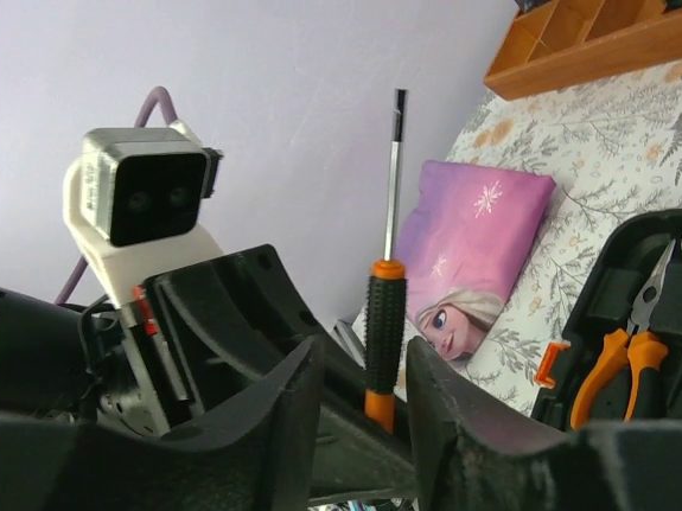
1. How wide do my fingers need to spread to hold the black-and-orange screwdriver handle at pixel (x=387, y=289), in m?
0.012 m
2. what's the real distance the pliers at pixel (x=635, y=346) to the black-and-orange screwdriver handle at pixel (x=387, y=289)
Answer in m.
0.238 m
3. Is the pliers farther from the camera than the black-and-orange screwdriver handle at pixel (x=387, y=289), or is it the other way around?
The pliers
